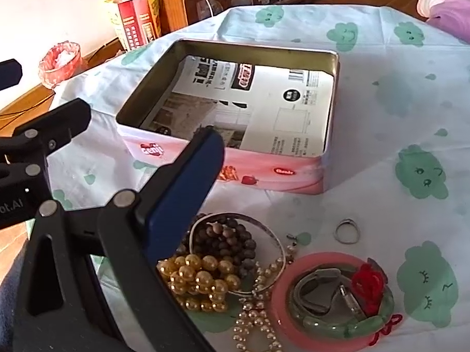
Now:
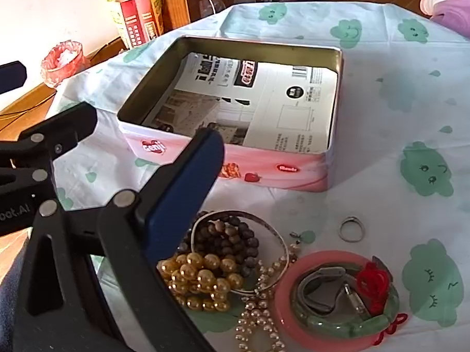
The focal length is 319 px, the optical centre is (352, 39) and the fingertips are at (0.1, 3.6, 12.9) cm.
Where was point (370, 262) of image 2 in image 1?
[365, 263]
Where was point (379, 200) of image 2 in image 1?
[375, 202]
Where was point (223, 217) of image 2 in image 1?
[221, 219]
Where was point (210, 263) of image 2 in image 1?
[209, 265]
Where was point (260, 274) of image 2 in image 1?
[257, 276]
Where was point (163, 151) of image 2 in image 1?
[161, 154]
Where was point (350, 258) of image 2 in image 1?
[345, 259]
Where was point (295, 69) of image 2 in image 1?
[291, 72]
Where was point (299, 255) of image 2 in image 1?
[296, 256]
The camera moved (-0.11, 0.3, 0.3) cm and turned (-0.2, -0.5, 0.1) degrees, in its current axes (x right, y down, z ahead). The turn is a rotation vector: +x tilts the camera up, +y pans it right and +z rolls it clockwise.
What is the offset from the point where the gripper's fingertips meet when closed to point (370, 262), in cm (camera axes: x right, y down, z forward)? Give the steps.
Match in image 1: (365, 263)
Lens distortion: too large to triangulate
Estimated depth ≈ 16.6 cm
Right of the camera ≈ 1.1 cm
Down from the camera ≈ 14.2 cm
From the fingertips = (right, down, depth) − fingertips = (1.1, 14.2, 16.6) − (0.1, 3.6, 12.9) = (1.0, 10.6, 3.7) cm
Between the fingers? no
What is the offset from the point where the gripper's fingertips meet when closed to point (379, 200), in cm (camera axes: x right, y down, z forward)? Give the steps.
Match in image 1: (375, 202)
Lens distortion: too large to triangulate
Estimated depth ≈ 23.1 cm
Right of the camera ≈ 2.1 cm
Down from the camera ≈ 12.9 cm
From the fingertips = (right, down, depth) − fingertips = (2.1, 12.9, 23.1) − (0.1, 3.6, 12.9) = (2.0, 9.3, 10.2) cm
Between the fingers? no
